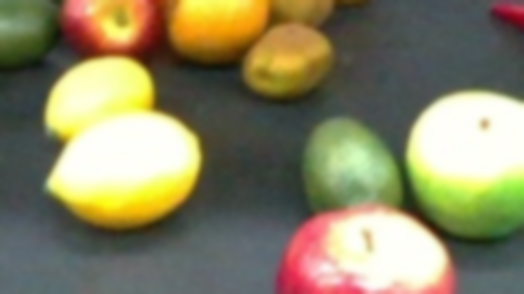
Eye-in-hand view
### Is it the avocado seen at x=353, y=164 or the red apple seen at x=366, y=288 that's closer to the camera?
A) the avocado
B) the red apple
B)

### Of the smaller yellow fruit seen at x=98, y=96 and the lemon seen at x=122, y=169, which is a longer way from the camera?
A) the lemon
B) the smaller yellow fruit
B)

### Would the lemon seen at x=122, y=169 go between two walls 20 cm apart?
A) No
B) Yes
B)

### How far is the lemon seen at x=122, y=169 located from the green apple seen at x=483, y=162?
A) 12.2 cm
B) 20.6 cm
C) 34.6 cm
B)

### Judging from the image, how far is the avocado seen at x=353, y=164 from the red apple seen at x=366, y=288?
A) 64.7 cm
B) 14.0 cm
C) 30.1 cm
B)

